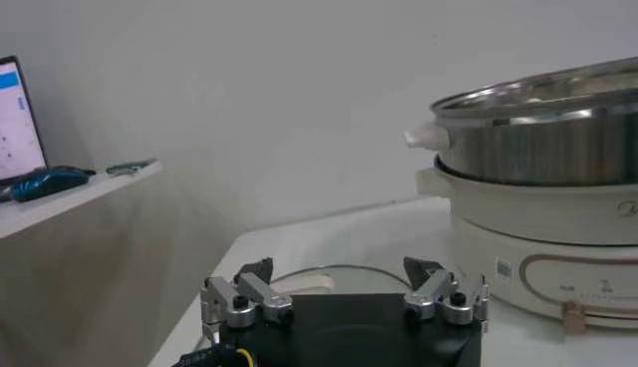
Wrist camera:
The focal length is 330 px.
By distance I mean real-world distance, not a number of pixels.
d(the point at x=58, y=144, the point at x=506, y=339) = 35.9 inches
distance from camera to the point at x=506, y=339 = 12.4 inches
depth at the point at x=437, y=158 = 16.6 inches
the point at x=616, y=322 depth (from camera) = 11.1 inches
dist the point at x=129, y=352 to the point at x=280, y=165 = 26.6 inches
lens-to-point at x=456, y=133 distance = 13.4 inches
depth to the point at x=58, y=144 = 28.7 inches
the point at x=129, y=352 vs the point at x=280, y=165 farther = The point at x=129, y=352
